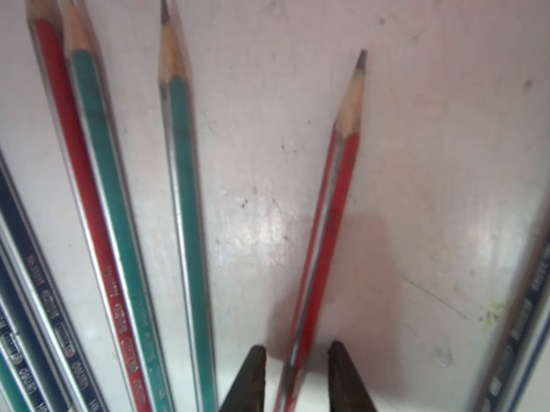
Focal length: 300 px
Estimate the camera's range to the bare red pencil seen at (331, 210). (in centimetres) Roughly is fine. The bare red pencil seen at (331, 210) sits about 8 cm away.
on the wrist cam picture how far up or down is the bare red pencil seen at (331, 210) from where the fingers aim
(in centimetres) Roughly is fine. Shift 5 cm up to line up.
